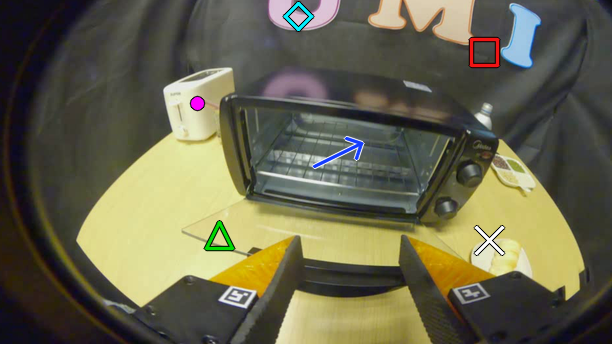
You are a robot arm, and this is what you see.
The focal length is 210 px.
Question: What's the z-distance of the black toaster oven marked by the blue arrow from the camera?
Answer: Relative to the camera, the black toaster oven marked by the blue arrow sits at a depth of 40.0cm.

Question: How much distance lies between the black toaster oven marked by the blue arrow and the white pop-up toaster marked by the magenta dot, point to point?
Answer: Measured in 3D, the distance from the black toaster oven marked by the blue arrow to the white pop-up toaster marked by the magenta dot is 35.2cm.

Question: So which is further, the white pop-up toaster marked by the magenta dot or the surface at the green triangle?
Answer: As for the white pop-up toaster marked by the magenta dot and the surface at the green triangle, the farther away is the white pop-up toaster marked by the magenta dot.

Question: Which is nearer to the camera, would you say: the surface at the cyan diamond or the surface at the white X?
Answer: Comparing how far the surface at the cyan diamond and the surface at the white X are from the camera, the nearer is the surface at the white X.

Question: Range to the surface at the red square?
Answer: The distance between the camera and the surface at the red square comes out to 39.3cm.

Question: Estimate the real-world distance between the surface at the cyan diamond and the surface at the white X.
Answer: The surface at the cyan diamond and the surface at the white X sit about 80.9cm from each other.

